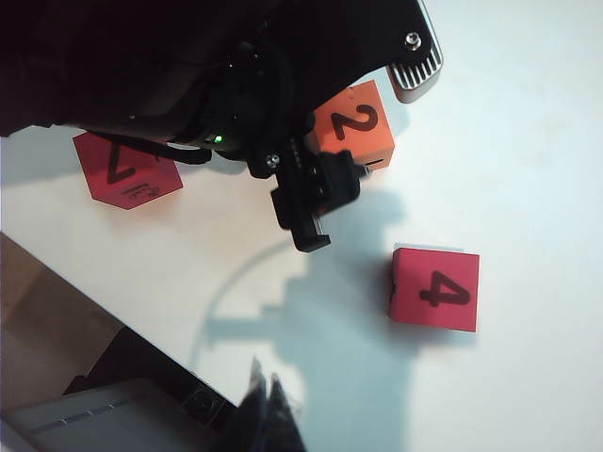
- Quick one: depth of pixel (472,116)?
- 34.2 cm.
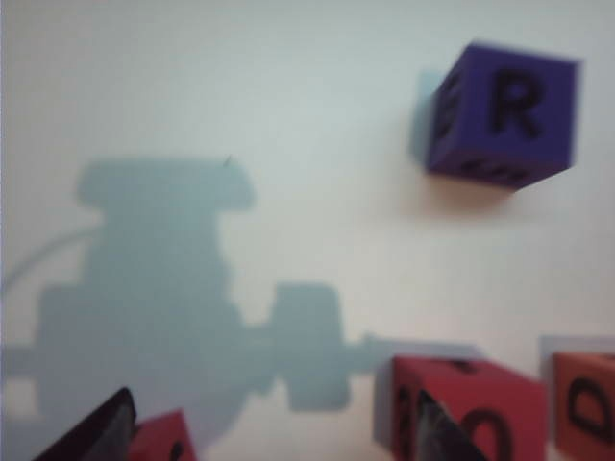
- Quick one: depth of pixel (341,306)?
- 22.3 cm.
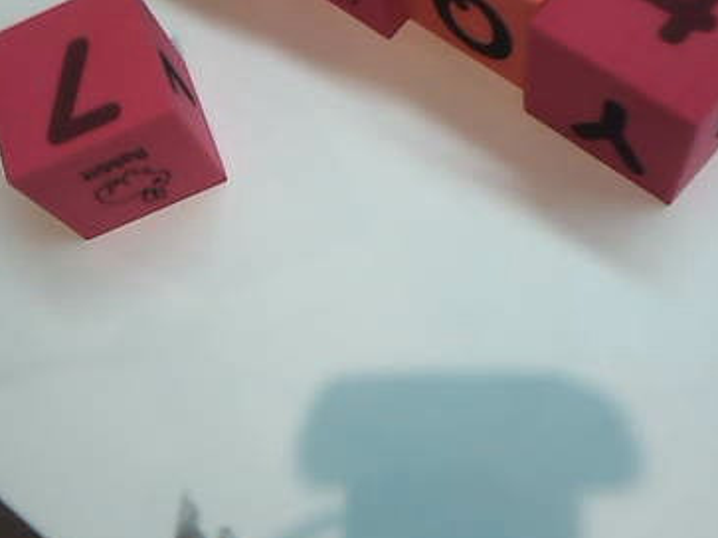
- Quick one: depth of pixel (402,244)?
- 26.9 cm.
